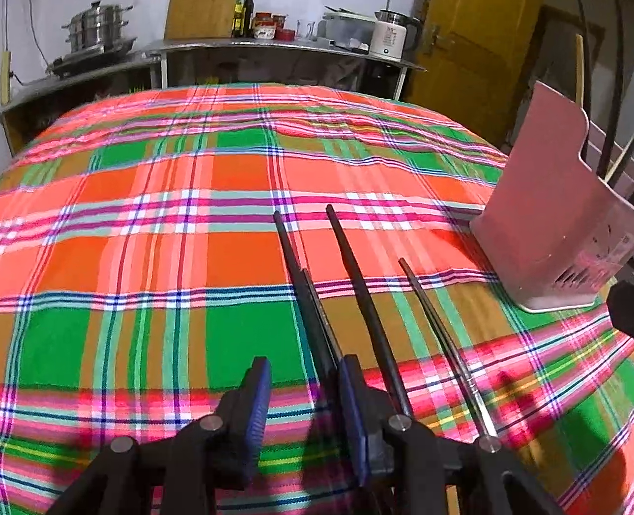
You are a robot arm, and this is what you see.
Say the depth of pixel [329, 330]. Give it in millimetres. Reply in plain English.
I'd say 142 mm.
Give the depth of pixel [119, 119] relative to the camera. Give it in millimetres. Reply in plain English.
About 295 mm from the camera.
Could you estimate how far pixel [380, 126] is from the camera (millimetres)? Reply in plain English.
About 336 mm.
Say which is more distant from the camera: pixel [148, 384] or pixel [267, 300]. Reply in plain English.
That's pixel [267, 300].
